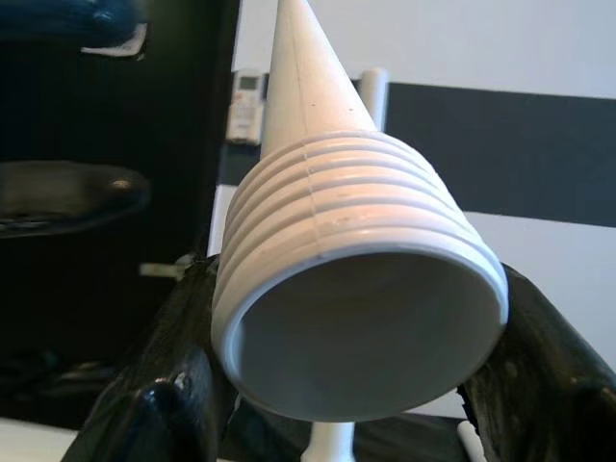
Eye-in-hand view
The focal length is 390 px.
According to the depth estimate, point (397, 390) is 71mm from the camera.
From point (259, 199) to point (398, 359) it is 40mm.
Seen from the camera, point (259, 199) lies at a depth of 63mm.
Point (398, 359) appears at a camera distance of 73mm.
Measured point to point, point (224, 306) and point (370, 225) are 24mm apart.
